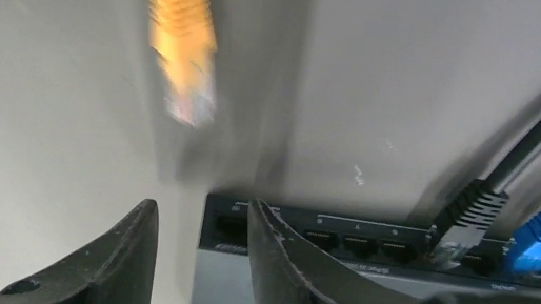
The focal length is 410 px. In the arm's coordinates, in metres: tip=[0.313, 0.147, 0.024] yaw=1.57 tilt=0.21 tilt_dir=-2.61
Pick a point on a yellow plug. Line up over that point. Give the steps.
Yellow plug: at (183, 36)
Spot straight below the gripper: (206, 179)
Error right in the picture ≈ -0.005 m
Error up in the picture ≈ 0.062 m
Picture right, in the arm's axes = (cos(yaw), sin(yaw)) = (cos(1.57), sin(1.57)) = (0.001, 1.000)
Picture up, in the arm's axes = (-sin(yaw), cos(yaw)) = (-1.000, 0.001)
Move = error right * picture right + error up * picture up = -0.005 * (0.001, 1.000) + 0.062 * (-1.000, 0.001) = (-0.062, -0.005) m
Goal = tip + move = (0.313, 0.147) + (-0.062, -0.005) = (0.251, 0.142) m
Distance to move = sqrt((-0.062)^2 + (-0.005)^2) = 0.062 m
Lined up to begin with (within 0.02 m)? 0.062 >= 0.02, so no
